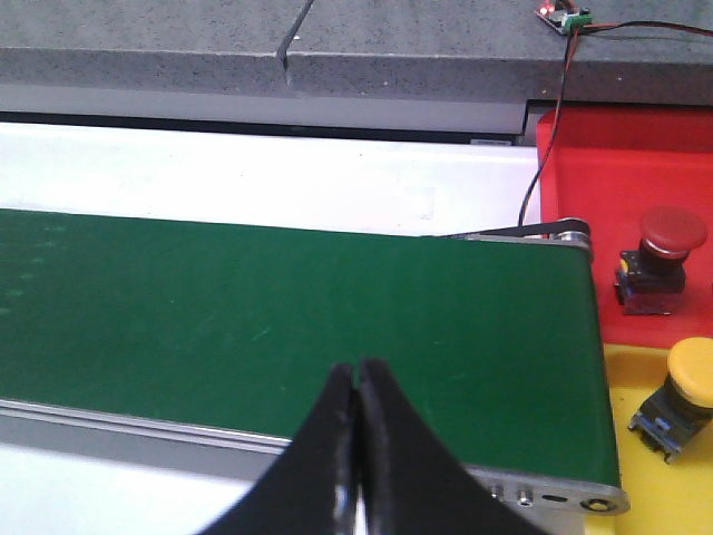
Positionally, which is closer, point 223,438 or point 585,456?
point 585,456

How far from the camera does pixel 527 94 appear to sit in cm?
47.8

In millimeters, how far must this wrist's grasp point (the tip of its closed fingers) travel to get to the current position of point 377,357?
195

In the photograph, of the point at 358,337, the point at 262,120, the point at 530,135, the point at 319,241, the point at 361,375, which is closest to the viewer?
the point at 361,375

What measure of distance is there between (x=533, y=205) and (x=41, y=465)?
41.1 centimetres

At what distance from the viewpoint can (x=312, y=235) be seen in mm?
376

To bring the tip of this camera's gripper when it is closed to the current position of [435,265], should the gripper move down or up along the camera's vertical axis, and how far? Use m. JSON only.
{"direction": "up", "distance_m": 0.025}

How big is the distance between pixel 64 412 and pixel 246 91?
34.0cm

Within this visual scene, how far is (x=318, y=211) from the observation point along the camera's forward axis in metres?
0.497

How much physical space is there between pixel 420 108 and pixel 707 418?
0.350 metres

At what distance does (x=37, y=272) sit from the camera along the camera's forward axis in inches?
14.95

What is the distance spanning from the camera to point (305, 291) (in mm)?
346

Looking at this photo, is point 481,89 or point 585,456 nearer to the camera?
point 585,456

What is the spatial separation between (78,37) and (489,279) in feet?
1.563

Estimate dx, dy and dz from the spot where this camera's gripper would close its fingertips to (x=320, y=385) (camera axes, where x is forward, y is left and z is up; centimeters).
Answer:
(18.5, 2.1, -3.9)

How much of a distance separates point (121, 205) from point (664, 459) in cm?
48.1

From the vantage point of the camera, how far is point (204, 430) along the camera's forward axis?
29.1 centimetres

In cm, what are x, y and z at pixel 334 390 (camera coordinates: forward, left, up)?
(9.7, 0.3, -2.4)

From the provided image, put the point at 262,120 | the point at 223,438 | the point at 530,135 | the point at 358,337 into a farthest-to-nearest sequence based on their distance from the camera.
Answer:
the point at 262,120
the point at 530,135
the point at 358,337
the point at 223,438

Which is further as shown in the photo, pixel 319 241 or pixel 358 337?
pixel 319 241

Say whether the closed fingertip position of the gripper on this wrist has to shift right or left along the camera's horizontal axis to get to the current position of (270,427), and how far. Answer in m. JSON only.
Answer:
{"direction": "left", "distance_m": 0.046}

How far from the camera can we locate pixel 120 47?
52.9 cm

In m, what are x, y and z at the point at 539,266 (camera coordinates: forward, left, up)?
(0.341, -0.115, -0.008)

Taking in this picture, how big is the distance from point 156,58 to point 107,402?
349mm

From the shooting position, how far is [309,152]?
55.5 cm

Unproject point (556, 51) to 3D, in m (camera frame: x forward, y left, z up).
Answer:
(0.459, -0.169, 0.168)

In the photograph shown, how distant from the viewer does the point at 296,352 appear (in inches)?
12.46
